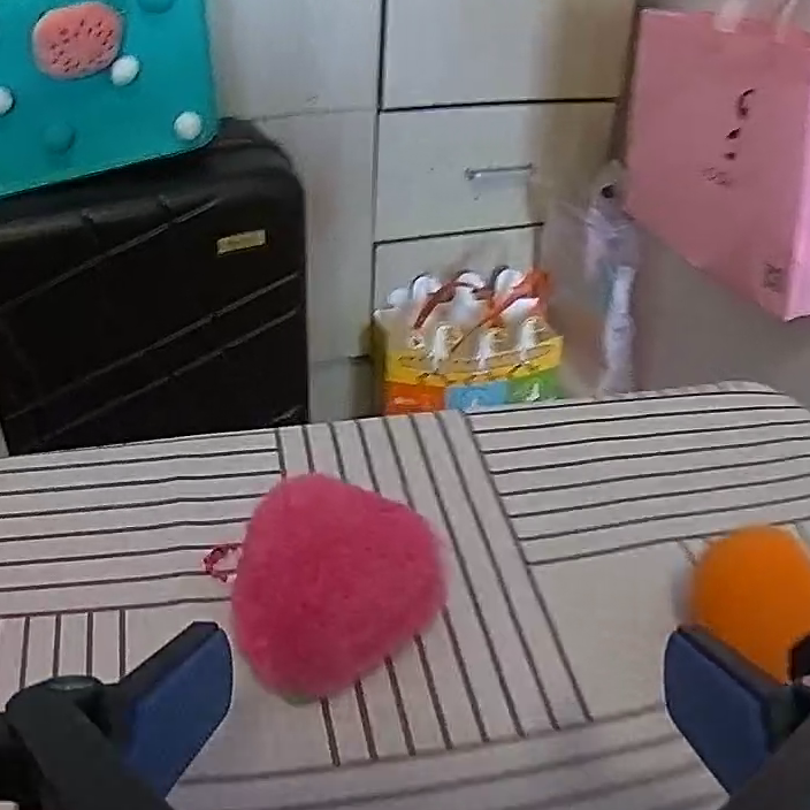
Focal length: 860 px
### Planning a pinch grasp on the fuzzy red heart at (342, 578): how wide is it? Roughly is fine.
I'd estimate 5 centimetres.

### So how far away from us is the orange sponge at (757, 593) in this picture? Roughly is fine.
About 23 centimetres from the camera.

